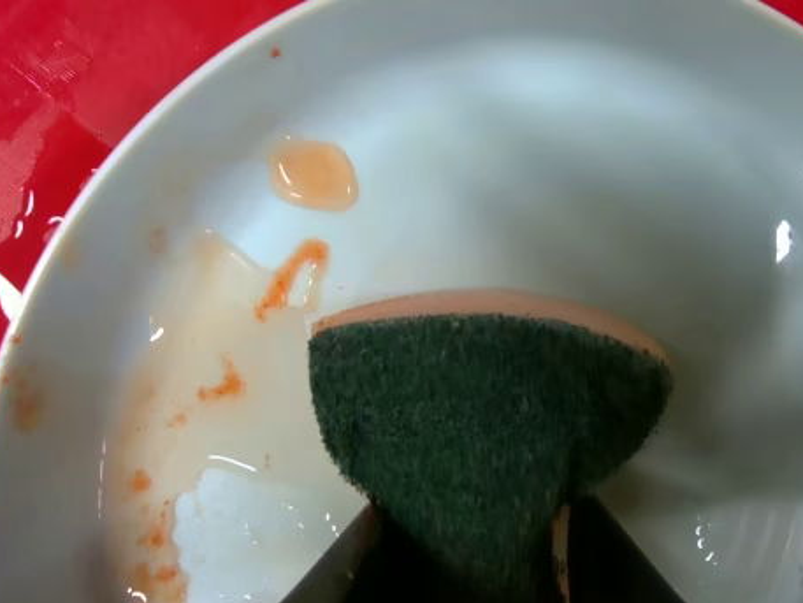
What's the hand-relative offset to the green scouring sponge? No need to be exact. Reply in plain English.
2mm right, 27mm up and 2mm back to get there.
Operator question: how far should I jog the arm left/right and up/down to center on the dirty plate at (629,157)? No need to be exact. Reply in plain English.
About 30mm right and 50mm up.
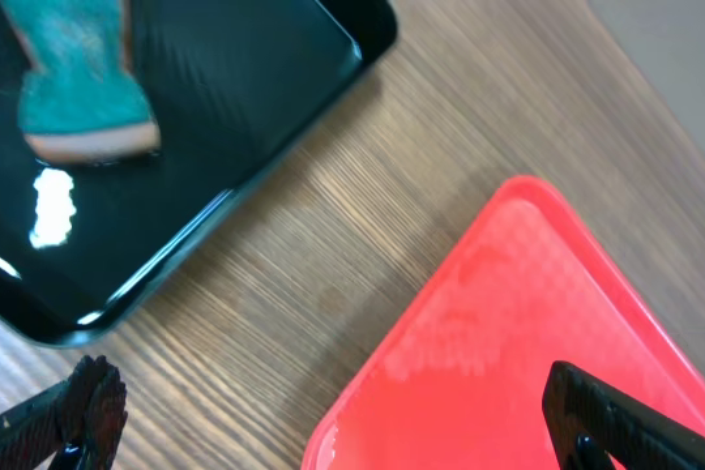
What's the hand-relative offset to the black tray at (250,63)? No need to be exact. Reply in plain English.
52mm left, 53mm up and 216mm forward to get there.
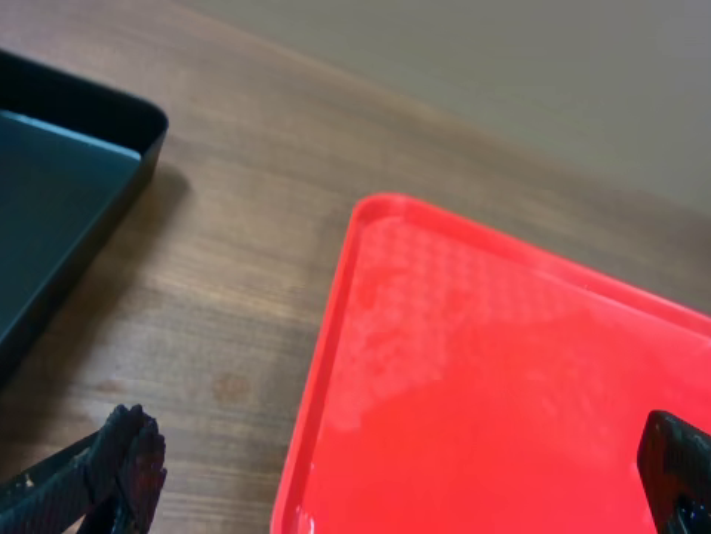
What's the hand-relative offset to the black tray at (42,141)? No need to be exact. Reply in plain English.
224mm left, 13mm up and 230mm forward to get there.
